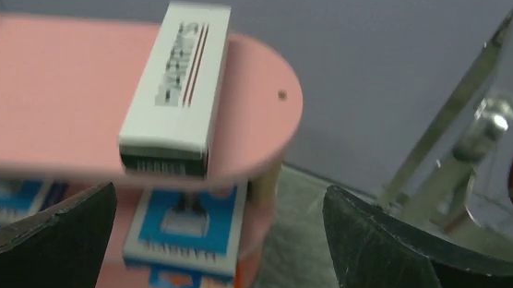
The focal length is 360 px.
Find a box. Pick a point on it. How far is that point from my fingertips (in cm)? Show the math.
Where the fingertips would meet: pixel (216, 192), depth: about 14.9 cm
Box: pixel (168, 128), depth: about 23.3 cm
Forward = object depth - fingertip depth = 23.3 - 14.9 = 8.4 cm
Right of the fingertips: about -3.4 cm
Down from the fingertips: about -3.0 cm
Straight-line distance = sqrt(forward^2 + right^2 + down^2) = sqrt(8.4^2 + (-3.4)^2 + (-3.0)^2) = 9.5 cm
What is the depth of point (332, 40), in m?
0.483
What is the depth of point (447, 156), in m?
0.268
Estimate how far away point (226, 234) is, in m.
0.367
